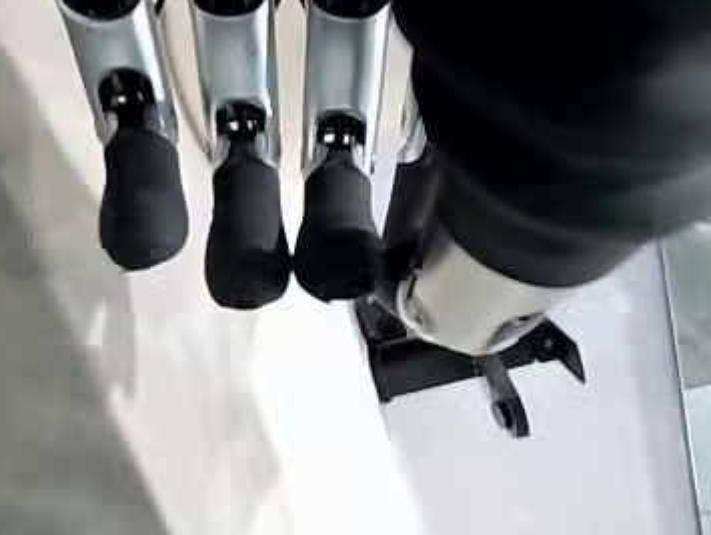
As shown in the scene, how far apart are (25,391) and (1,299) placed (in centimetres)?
1.7

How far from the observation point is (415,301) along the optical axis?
108mm

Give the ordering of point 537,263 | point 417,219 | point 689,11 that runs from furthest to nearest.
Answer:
point 417,219 > point 537,263 > point 689,11

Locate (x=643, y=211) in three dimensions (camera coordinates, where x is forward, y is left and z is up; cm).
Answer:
(6.5, -2.8, 0.6)

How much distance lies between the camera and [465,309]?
96 mm

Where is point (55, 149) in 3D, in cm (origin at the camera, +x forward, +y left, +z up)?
(13.3, 6.6, 2.6)

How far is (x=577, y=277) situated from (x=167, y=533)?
113 millimetres

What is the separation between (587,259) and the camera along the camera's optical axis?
76 millimetres

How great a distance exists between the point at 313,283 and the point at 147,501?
0.068 meters

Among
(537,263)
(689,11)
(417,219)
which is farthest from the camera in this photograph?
(417,219)

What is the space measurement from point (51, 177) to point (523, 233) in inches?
4.04

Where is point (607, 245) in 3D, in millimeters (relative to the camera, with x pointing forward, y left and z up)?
(72, -27, 2)

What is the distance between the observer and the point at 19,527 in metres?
0.105

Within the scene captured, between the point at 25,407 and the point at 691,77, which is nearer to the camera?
the point at 691,77

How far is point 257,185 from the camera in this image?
0.429 feet

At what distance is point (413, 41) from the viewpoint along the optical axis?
64 millimetres

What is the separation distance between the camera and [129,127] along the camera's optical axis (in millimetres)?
120

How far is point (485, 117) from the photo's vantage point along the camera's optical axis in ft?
0.203

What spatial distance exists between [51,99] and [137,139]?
0.032 m

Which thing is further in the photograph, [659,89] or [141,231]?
[141,231]

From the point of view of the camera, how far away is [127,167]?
116 mm

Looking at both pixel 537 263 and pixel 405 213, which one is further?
pixel 405 213

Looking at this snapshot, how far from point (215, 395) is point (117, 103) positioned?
0.106m
